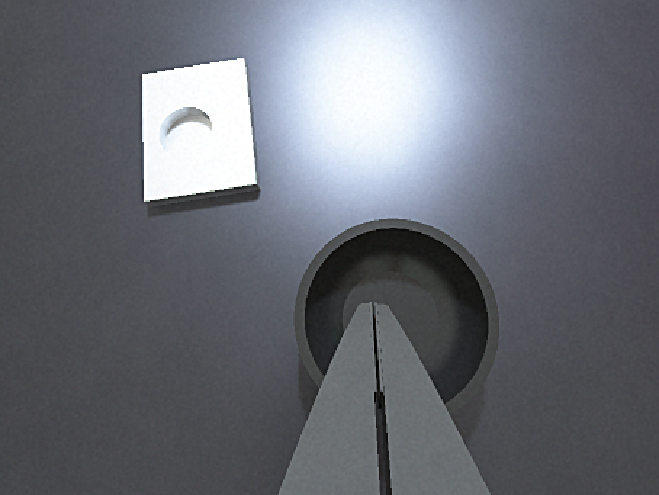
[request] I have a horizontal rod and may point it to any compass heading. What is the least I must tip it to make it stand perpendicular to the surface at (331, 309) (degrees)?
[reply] 51 degrees.
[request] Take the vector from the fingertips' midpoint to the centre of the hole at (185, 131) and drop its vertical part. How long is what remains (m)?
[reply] 0.145 m.
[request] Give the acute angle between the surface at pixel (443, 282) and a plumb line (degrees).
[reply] 46 degrees.
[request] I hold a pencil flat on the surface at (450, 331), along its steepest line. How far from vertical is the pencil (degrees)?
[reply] 51 degrees.
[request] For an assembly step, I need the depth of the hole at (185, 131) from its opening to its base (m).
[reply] 0.008 m.
